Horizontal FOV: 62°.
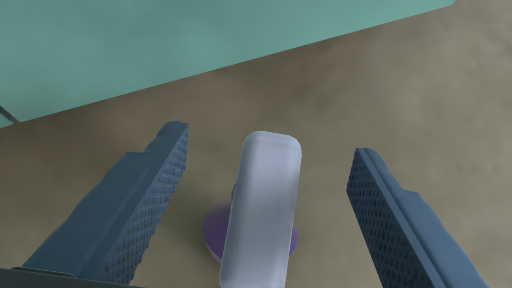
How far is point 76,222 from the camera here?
0.366 feet

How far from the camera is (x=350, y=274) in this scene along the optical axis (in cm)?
43.2

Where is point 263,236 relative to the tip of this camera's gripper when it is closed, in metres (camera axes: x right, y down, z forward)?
(-0.003, 0.032, -0.031)

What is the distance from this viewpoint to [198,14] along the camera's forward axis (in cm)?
30.1

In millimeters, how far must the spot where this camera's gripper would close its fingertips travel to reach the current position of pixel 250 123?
274

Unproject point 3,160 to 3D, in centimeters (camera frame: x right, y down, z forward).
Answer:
(-26.6, 1.7, 44.8)

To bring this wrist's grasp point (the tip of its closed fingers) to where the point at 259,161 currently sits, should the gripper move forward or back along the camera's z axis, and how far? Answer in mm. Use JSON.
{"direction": "back", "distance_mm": 20}

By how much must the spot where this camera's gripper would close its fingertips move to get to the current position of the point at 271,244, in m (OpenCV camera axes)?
(0.000, 0.035, -0.032)

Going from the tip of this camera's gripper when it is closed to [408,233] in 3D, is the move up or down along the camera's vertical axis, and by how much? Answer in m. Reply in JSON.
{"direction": "down", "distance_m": 0.021}

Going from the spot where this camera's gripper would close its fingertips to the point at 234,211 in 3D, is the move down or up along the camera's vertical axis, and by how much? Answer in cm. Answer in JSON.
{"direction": "down", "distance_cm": 2.2}

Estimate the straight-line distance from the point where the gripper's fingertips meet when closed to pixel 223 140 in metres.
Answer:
0.267

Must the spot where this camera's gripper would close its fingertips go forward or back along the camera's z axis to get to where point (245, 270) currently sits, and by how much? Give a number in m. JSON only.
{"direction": "back", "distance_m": 0.036}

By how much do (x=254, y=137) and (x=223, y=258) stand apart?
0.179 ft

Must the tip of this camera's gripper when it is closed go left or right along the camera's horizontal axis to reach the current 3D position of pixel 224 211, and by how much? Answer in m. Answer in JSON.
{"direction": "left", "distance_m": 0.026}

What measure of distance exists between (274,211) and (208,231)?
5.47 inches

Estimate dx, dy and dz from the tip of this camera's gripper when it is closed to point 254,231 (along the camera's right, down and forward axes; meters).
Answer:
(-0.007, 0.030, -0.030)

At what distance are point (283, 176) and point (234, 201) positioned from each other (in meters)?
0.024

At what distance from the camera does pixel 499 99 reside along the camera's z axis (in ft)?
1.680

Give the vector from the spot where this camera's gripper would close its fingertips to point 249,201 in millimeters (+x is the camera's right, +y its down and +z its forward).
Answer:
(-9, 18, -26)

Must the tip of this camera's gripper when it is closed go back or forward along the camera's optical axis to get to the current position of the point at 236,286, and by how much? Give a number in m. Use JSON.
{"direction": "back", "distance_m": 0.037}
